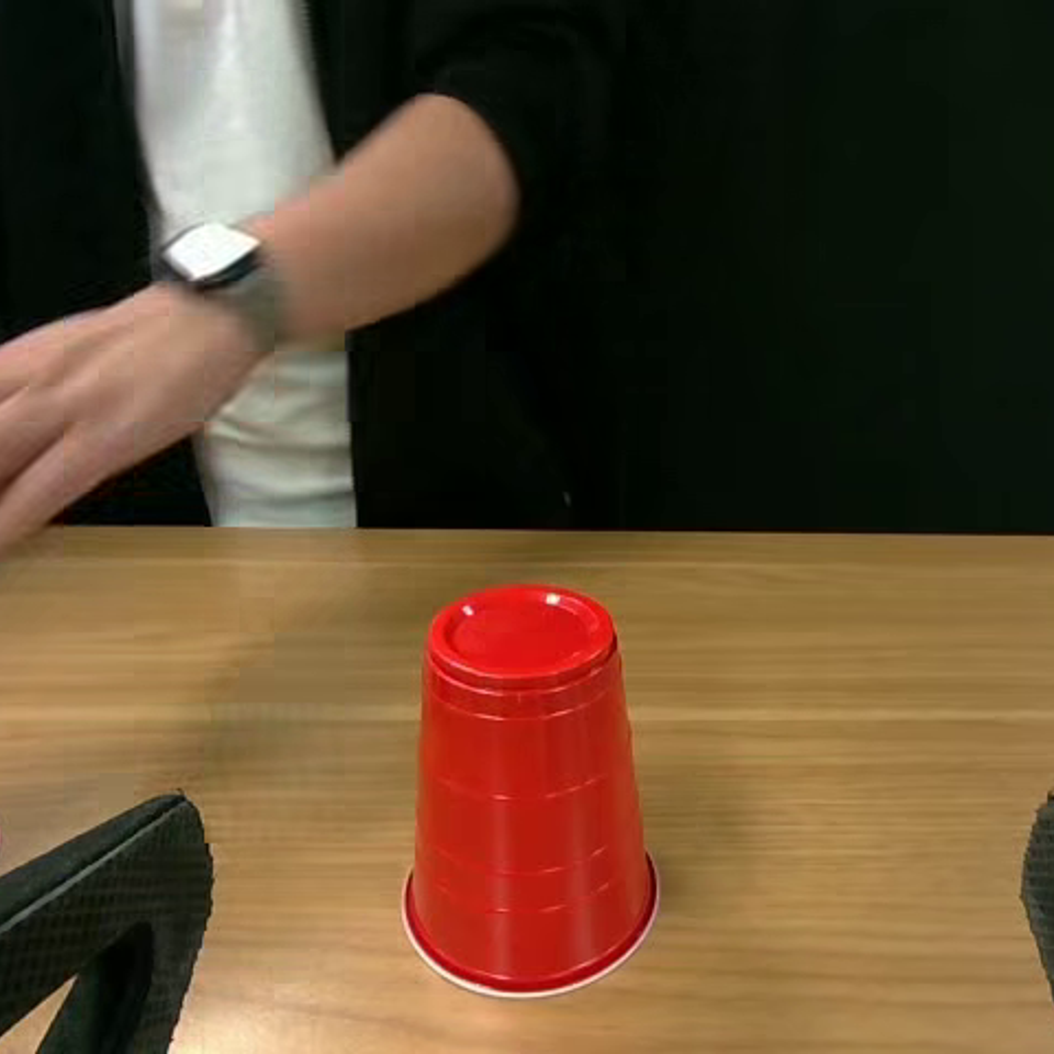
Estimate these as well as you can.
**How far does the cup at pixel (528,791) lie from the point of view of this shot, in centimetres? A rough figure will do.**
27

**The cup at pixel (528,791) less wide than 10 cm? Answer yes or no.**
Yes.

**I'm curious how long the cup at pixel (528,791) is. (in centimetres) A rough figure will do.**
14

